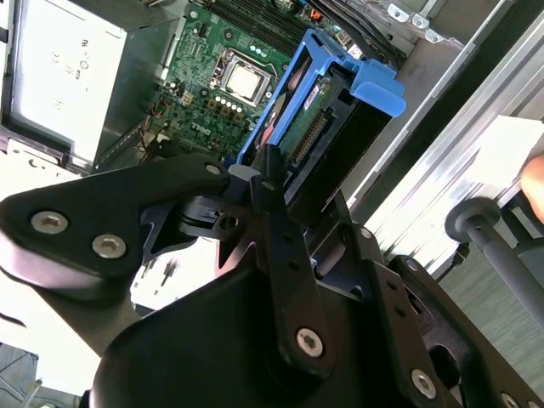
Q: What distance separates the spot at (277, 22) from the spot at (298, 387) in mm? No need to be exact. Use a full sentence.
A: The Euclidean distance from the spot at (277, 22) to the spot at (298, 387) measures 385 millimeters.
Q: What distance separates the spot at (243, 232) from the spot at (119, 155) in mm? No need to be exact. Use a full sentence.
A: The Euclidean distance from the spot at (243, 232) to the spot at (119, 155) measures 327 millimeters.
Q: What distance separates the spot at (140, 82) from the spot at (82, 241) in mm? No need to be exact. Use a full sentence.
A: The Euclidean distance from the spot at (140, 82) to the spot at (82, 241) measures 331 millimeters.
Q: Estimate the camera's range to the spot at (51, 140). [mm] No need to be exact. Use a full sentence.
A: The spot at (51, 140) lies at roughly 309 millimeters from the camera.
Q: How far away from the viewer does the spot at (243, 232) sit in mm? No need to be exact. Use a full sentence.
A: The spot at (243, 232) has a depth from the camera of 112 millimeters.
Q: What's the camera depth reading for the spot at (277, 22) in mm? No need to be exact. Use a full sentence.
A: Relative to the camera, the spot at (277, 22) sits at a depth of 369 millimeters.
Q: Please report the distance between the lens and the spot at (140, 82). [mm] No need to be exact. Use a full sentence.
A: From the viewpoint of this photo, the spot at (140, 82) is 352 millimeters away.
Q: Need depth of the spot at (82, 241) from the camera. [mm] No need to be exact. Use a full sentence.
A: The distance between the camera and the spot at (82, 241) comes out to 67 millimeters.
